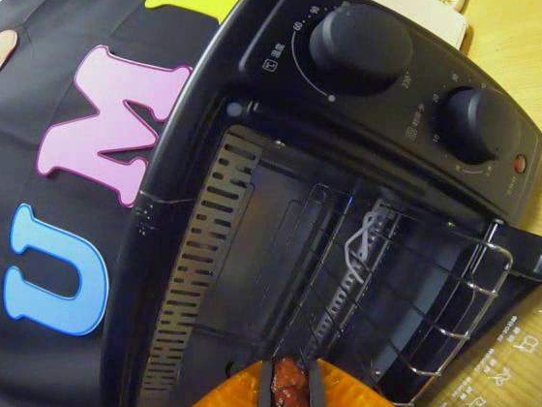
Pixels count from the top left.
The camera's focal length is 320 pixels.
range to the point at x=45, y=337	62.6 centimeters
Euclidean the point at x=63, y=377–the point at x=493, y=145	102.9 centimeters
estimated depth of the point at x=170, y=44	65.8 centimeters
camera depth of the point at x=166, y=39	65.6 centimeters
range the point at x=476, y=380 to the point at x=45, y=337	94.3 centimeters
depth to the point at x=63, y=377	61.7 centimeters
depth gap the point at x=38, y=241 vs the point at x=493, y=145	53.3 centimeters
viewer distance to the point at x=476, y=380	11.3 centimeters
